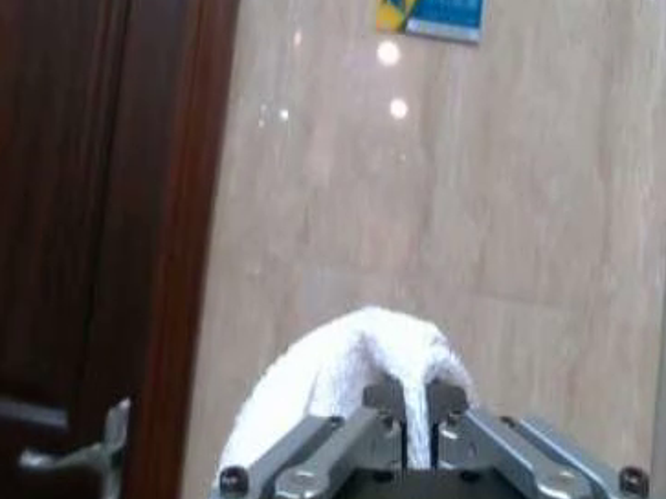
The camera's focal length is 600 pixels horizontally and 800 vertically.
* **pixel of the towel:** (340, 371)
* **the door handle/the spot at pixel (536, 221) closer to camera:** spot at pixel (536, 221)
